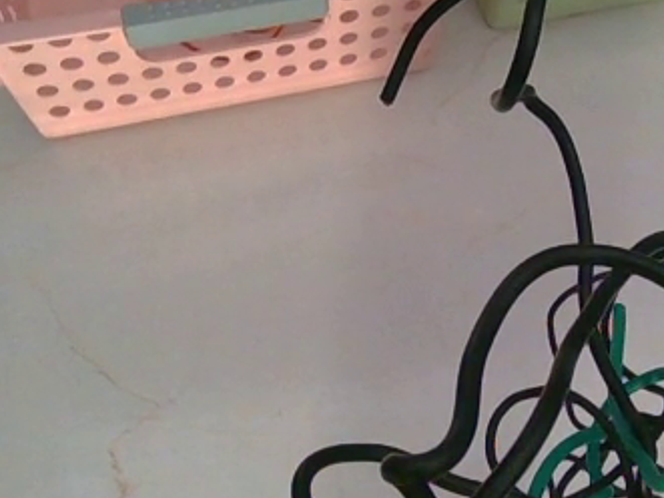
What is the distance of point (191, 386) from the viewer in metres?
0.34

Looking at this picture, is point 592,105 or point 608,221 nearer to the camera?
point 608,221

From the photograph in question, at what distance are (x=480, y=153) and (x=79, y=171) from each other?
0.19m

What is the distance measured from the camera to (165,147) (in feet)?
1.27

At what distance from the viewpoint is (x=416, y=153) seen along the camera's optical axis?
383 millimetres

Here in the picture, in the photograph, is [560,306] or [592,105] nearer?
[560,306]

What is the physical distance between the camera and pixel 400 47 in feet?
1.23

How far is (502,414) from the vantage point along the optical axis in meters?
0.32

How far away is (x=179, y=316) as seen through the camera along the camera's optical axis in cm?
35.2

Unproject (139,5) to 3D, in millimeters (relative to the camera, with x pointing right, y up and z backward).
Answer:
(-73, 94, -317)

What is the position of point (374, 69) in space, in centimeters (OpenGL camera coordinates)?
(2.2, 8.8, -38.9)

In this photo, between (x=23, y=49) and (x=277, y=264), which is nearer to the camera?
(x=23, y=49)

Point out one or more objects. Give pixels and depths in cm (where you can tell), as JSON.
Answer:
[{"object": "table", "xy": [31, 354], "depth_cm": 34.7}, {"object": "black wire", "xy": [480, 394]}]

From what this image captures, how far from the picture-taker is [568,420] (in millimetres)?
322

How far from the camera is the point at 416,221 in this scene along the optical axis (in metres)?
0.37

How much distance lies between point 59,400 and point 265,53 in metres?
0.17

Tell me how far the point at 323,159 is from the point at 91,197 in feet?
0.35

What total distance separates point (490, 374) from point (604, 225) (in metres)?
0.09
